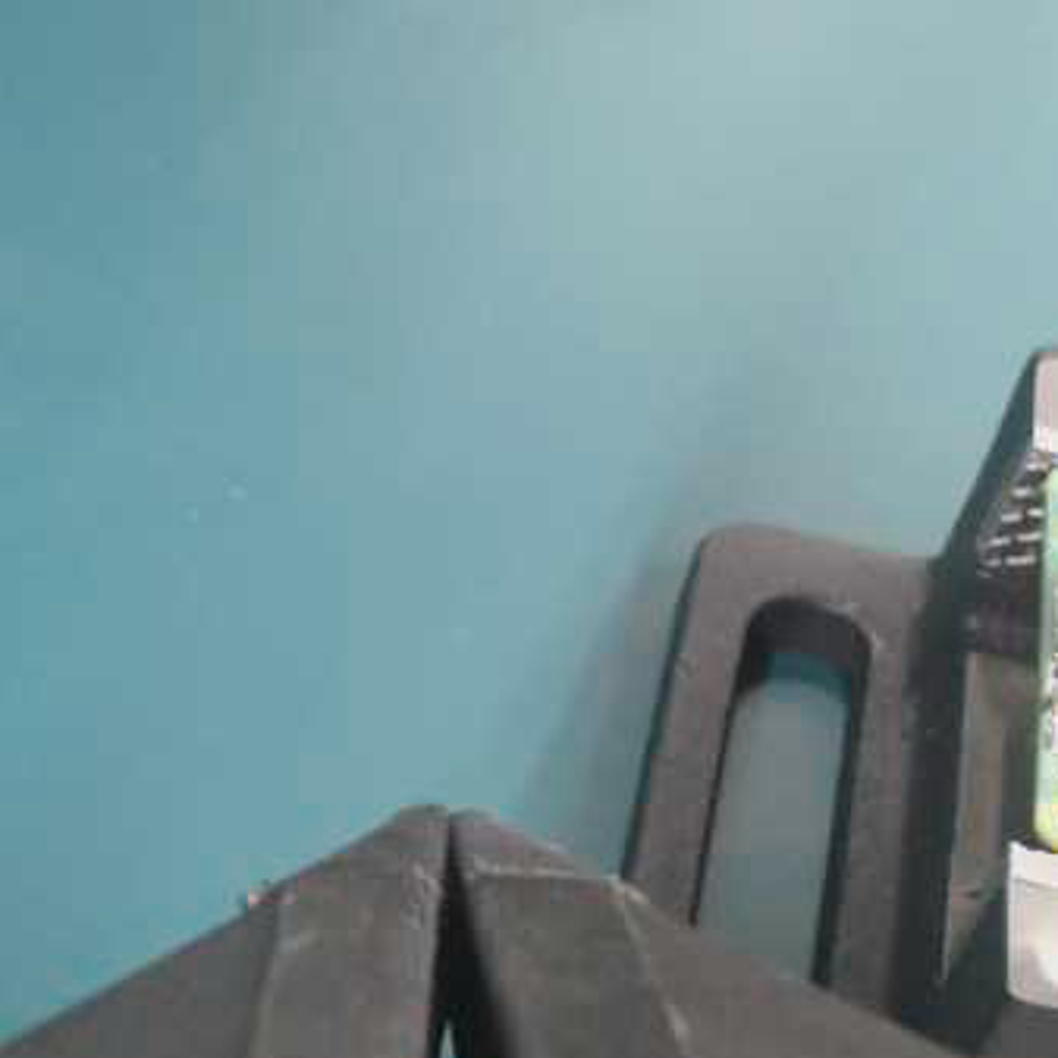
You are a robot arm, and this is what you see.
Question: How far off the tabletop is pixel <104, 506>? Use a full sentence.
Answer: Measured up from the tabletop, pixel <104, 506> is at 0.0 centimetres.

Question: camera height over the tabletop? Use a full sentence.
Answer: The camera is 21.2 centimetres above the tabletop.

